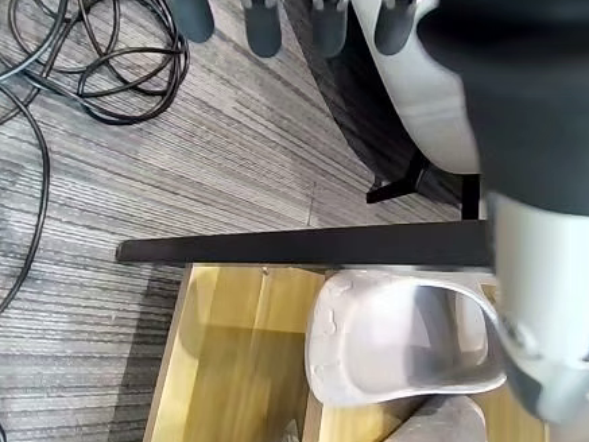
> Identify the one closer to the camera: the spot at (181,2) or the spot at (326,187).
spot at (181,2)
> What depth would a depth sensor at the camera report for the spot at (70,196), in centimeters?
41.4
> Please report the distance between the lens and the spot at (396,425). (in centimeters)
30.3
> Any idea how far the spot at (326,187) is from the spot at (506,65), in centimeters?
64.3
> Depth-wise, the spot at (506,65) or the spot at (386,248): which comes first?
spot at (506,65)
